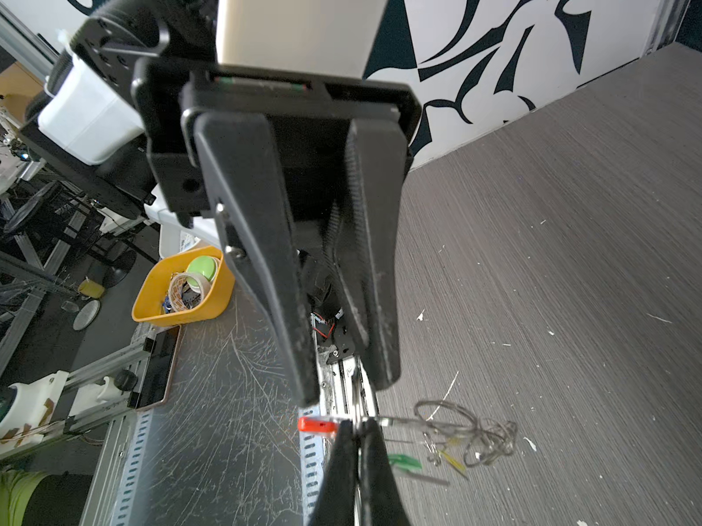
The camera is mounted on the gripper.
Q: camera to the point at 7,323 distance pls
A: Approximately 2.482 m
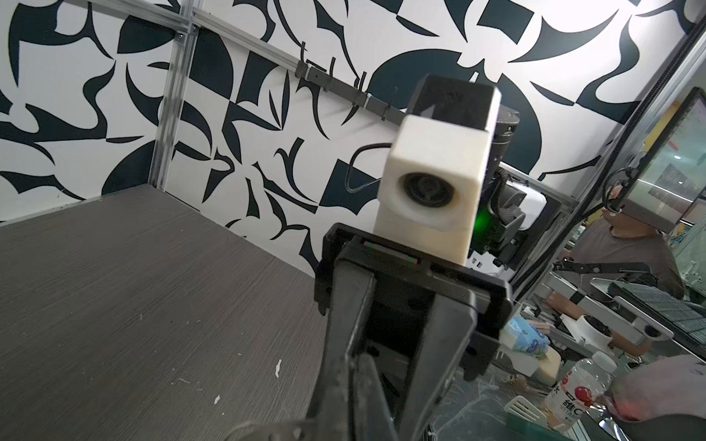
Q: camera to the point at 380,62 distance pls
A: Approximately 0.680 m
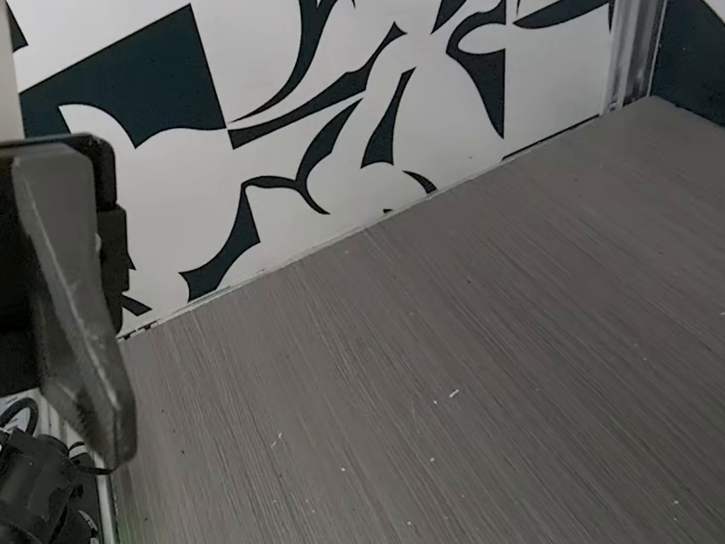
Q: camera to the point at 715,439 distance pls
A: Approximately 0.538 m
